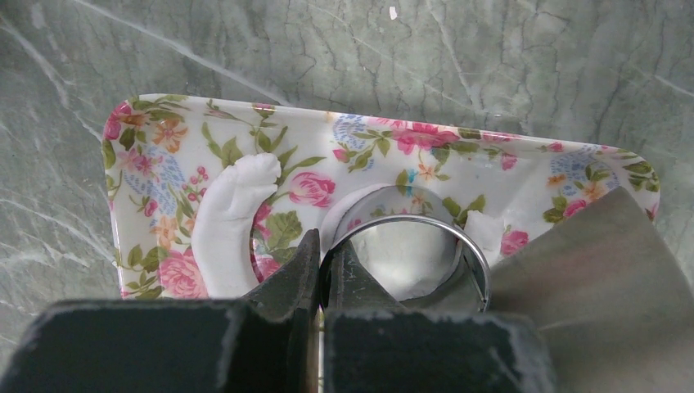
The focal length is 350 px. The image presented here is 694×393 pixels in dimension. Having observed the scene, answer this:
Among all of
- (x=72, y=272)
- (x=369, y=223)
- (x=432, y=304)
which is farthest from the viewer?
(x=72, y=272)

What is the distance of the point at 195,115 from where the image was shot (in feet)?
0.466

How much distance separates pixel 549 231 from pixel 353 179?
8.8 cm

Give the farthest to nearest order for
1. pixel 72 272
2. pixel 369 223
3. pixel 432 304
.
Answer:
pixel 72 272, pixel 432 304, pixel 369 223

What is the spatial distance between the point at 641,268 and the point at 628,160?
1.91 inches

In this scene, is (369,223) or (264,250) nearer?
(369,223)

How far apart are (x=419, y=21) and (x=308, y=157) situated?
67 millimetres

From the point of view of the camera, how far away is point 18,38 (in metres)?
0.138

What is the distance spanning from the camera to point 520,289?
0.157m

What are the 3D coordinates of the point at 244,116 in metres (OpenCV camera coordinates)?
(-0.040, -0.032, 0.137)

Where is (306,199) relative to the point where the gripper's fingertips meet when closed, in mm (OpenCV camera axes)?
(-11, -17, 4)

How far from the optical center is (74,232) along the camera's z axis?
166mm

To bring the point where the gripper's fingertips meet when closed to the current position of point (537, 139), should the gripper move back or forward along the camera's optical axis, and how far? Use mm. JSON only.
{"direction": "back", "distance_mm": 20}

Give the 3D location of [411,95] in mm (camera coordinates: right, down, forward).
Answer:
(26, -41, 139)

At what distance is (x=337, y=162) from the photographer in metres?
0.147

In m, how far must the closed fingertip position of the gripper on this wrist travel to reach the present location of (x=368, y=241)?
0.016

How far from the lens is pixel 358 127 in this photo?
0.435ft

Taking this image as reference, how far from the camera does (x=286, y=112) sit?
13.1 cm

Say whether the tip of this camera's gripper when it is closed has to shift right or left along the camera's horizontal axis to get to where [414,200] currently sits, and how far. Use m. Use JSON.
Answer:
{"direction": "right", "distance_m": 0.033}

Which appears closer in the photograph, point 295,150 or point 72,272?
point 295,150

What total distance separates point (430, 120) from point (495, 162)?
3.2 centimetres

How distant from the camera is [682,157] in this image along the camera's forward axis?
0.142 metres

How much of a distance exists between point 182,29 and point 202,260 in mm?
96

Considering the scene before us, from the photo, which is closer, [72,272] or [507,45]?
[507,45]

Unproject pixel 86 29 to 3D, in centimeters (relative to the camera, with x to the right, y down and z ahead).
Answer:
(-10.1, -6.6, 13.6)

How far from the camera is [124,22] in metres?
0.134
